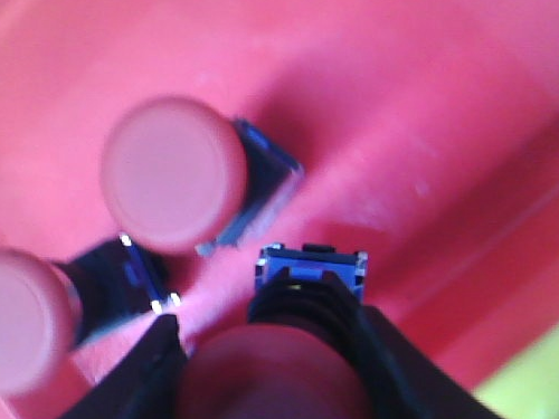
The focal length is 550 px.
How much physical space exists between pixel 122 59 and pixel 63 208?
66 millimetres

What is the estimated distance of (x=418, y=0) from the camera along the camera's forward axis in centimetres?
20.0

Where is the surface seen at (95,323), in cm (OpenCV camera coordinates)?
(-5.8, 3.6, 17.2)

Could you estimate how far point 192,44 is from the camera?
217 mm

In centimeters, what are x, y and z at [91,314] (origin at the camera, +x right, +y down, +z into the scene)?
(-5.8, 3.2, 16.7)

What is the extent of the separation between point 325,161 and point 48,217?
0.119m

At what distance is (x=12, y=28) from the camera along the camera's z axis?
23.2 cm

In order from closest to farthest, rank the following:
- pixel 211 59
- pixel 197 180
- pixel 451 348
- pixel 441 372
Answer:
1. pixel 441 372
2. pixel 197 180
3. pixel 451 348
4. pixel 211 59

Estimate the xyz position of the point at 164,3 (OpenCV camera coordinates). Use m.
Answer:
(-0.046, -0.082, 0.219)

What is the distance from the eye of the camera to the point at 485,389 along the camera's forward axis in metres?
0.197

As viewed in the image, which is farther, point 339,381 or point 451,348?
point 451,348

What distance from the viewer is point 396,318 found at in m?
0.200

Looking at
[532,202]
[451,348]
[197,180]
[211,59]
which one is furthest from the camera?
[211,59]

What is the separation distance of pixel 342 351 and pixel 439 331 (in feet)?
0.271

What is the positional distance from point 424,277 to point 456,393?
12.1 centimetres

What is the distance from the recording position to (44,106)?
0.230m

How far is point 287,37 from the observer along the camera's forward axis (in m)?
0.210

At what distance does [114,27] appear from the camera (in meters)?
0.223

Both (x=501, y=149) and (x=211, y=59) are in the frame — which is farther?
(x=211, y=59)

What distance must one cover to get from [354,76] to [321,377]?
0.142 m

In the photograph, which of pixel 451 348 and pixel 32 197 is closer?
pixel 451 348

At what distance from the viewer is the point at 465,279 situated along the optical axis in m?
0.190

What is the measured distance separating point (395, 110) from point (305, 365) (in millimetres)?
135
